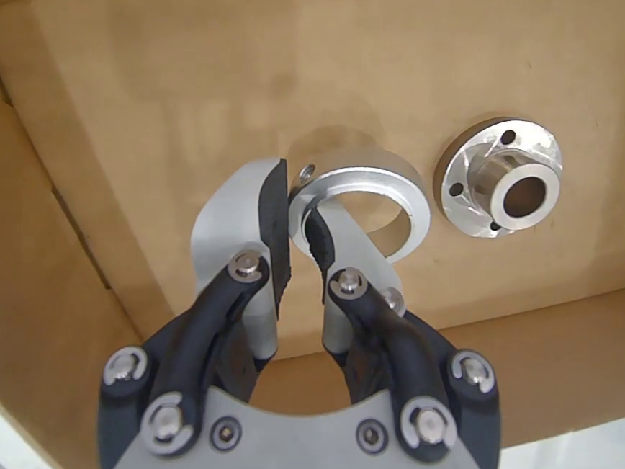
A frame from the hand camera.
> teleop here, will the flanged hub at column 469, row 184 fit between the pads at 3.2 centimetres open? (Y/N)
N
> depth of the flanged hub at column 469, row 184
15 centimetres
